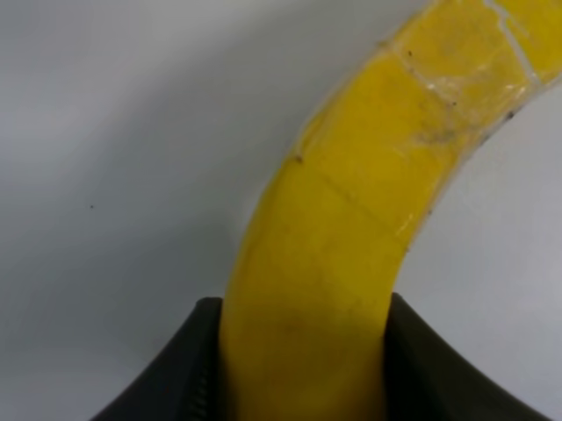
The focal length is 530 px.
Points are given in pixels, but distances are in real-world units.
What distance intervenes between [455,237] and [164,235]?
8.5 centimetres

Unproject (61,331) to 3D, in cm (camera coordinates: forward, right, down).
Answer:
(15.1, -6.2, 3.4)

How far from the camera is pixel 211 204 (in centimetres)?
15.3

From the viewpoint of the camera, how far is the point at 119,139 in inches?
5.90

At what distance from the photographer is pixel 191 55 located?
15.0 centimetres

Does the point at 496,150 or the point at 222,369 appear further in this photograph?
the point at 496,150

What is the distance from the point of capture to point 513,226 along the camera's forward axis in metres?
0.160

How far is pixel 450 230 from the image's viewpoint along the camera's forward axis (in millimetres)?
159

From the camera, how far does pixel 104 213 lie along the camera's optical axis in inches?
5.92

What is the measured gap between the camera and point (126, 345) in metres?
0.153

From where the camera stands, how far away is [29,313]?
150mm

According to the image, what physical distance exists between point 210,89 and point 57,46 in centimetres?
4.2

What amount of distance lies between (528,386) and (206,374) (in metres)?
0.115

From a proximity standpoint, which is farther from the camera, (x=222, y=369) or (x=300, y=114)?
(x=300, y=114)

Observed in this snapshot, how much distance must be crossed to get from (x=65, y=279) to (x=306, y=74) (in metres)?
0.089

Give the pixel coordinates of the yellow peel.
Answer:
(351,263)

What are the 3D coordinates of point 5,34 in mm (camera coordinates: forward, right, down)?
(146, -75, -48)
